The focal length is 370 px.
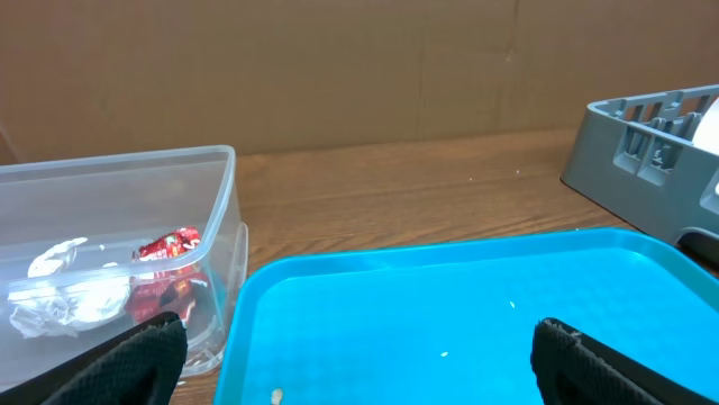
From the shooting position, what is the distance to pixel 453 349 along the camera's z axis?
0.279 meters

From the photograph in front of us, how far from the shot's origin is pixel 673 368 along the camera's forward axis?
26.2 centimetres

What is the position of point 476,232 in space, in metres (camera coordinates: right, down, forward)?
(0.131, 0.033, 0.410)

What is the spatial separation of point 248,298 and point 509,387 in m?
0.215

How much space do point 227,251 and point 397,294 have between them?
0.152m

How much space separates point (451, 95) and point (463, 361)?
0.455 m

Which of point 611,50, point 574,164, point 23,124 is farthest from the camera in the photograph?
point 611,50

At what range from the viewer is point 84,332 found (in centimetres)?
24.1

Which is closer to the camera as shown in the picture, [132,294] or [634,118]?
[132,294]

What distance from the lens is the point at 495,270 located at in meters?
0.353

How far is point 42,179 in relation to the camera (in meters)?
0.354

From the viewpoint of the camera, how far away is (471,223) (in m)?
0.425

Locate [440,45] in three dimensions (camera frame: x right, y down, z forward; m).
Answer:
(0.124, -0.244, 0.562)

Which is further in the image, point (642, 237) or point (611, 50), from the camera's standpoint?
point (611, 50)

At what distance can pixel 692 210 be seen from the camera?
13.85 inches

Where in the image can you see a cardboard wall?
(360, 68)

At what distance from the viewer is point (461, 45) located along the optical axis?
1.858ft

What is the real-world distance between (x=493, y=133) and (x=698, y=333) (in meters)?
0.435
